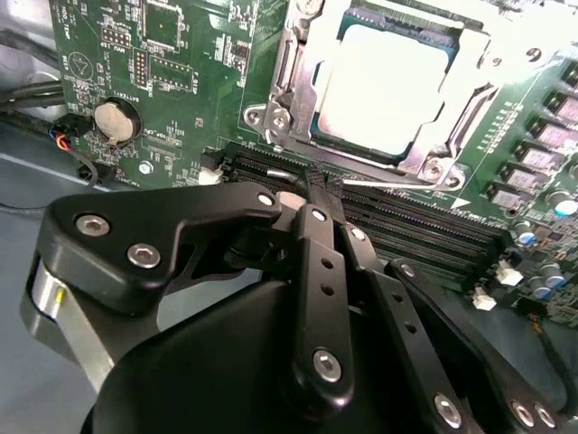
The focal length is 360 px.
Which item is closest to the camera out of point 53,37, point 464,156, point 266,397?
point 266,397

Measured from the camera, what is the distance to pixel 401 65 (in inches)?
5.11

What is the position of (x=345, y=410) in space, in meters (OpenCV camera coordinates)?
(0.011, 0.036, 0.065)

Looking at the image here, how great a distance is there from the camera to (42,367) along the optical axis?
4.88 inches

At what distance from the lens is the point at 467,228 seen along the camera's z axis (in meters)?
0.172

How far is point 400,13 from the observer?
12.3cm

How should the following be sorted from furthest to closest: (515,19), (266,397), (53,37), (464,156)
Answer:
(53,37) > (464,156) > (515,19) > (266,397)

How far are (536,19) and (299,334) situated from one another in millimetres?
131

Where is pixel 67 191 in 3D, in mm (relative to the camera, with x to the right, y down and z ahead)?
(-118, -13, 190)

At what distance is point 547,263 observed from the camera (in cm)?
17.6

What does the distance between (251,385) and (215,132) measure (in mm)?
132

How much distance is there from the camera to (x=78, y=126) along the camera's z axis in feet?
0.572

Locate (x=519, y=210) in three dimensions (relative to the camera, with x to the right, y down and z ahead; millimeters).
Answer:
(106, -2, 162)

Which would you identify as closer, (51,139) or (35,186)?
(35,186)

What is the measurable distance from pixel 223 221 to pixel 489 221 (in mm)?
134

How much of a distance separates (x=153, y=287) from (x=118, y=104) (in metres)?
0.131

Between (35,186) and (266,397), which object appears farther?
(35,186)

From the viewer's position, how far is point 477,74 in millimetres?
129

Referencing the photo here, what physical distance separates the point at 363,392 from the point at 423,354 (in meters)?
0.016

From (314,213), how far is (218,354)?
6.4cm

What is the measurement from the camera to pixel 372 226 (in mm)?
182

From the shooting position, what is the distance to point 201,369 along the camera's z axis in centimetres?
6.1

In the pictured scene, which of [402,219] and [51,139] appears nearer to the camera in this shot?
[402,219]
